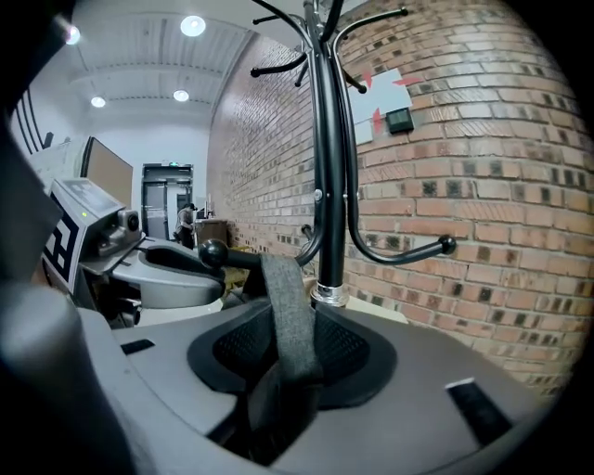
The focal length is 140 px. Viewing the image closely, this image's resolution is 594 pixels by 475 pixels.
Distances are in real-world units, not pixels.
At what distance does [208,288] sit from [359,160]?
0.603 meters

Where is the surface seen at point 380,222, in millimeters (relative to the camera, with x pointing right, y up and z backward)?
(300, 52, -459)

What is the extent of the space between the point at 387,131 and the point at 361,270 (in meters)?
0.536

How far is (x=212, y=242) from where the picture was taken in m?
0.097

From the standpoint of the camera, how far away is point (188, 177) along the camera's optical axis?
11.970 feet

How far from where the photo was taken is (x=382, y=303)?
0.462 meters

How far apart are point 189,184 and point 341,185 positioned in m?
5.223

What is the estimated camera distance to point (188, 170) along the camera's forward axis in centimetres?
360.4

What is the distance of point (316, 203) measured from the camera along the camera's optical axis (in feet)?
0.501

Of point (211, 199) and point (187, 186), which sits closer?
point (211, 199)

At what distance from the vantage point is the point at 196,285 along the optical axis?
0.341 feet

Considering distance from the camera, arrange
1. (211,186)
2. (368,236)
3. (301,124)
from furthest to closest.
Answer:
(211,186) > (301,124) > (368,236)

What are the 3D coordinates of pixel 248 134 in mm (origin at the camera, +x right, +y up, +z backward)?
(-496, 1052, -1228)

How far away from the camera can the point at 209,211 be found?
288.6cm

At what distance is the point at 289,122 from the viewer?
75.7 cm

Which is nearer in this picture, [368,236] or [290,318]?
[290,318]

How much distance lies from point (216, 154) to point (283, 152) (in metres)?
2.628

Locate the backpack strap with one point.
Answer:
[282, 288]
